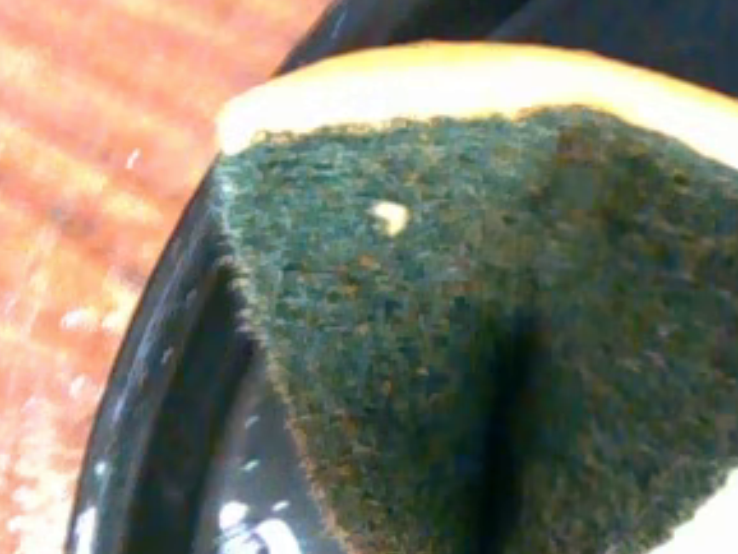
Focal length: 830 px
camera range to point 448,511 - 0.073 m
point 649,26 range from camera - 0.138 m
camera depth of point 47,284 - 0.164 m
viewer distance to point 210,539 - 0.154 m
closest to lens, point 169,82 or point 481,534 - Point 481,534
